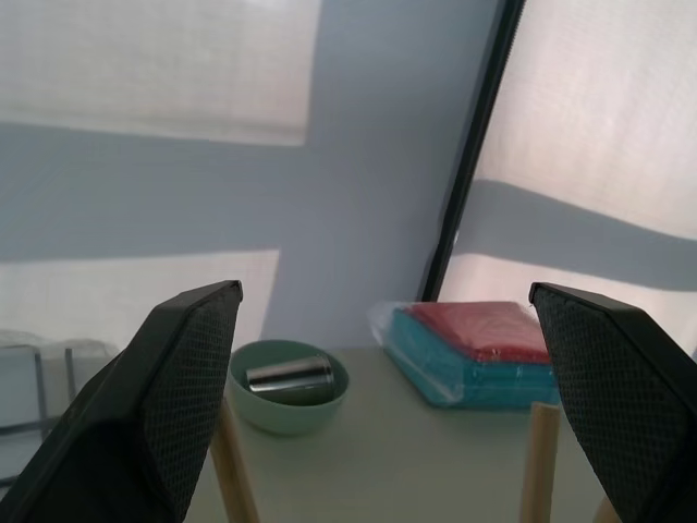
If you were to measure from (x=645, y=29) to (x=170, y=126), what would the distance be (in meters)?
0.969

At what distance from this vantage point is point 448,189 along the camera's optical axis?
35.54 inches

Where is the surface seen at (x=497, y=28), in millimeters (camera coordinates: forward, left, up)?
(810, -281, 444)

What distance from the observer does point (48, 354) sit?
483 millimetres

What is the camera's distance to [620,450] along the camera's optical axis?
7.1cm

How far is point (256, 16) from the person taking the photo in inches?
24.76

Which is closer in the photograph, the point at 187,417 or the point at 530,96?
the point at 187,417

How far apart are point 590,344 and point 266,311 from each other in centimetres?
76.4

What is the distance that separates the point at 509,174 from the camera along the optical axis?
90.7 centimetres

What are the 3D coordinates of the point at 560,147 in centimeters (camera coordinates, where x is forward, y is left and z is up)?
(92.9, -45.9, 25.0)

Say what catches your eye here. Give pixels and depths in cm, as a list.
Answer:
- small metal cylinder (288, 377): 46.5 cm

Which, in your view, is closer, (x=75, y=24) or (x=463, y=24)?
(x=75, y=24)

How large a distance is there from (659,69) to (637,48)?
3.58 inches

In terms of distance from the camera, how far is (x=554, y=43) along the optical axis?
83.1 centimetres

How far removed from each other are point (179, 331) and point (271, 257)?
71.9cm

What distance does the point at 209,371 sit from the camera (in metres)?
0.082

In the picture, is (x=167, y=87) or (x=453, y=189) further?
(x=453, y=189)

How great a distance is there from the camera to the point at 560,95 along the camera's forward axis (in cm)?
88.0
